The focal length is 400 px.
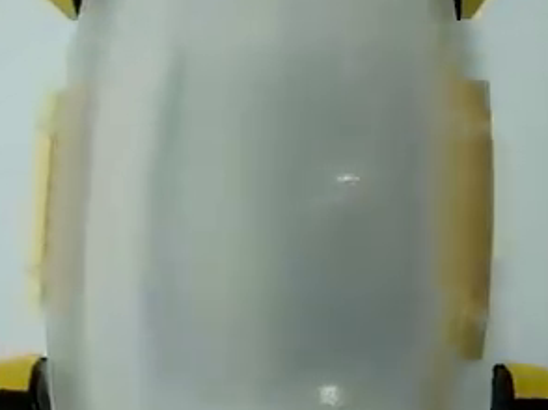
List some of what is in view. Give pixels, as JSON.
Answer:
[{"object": "clear container", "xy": [252, 226]}]

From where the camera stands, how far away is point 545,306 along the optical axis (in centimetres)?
13.4

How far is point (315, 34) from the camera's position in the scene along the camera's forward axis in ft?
0.52

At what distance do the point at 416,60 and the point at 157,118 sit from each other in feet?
0.38

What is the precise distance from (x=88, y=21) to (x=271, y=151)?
0.13 metres

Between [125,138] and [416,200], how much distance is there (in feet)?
0.43

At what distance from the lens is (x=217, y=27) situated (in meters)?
0.17

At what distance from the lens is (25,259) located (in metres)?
0.18

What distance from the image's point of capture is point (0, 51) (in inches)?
7.93

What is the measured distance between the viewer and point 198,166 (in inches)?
6.53

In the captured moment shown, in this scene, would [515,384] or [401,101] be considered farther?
[401,101]

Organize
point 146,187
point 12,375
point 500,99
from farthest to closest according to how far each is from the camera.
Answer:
point 146,187 > point 500,99 > point 12,375

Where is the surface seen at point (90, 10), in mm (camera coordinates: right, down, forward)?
(-104, -109, 187)

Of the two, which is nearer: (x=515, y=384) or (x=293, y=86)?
(x=515, y=384)

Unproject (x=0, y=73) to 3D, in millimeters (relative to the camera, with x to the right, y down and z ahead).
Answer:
(-176, -82, 199)

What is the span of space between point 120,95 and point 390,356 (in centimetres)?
16.9

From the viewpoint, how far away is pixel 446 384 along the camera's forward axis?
14.0cm

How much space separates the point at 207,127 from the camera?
0.545ft
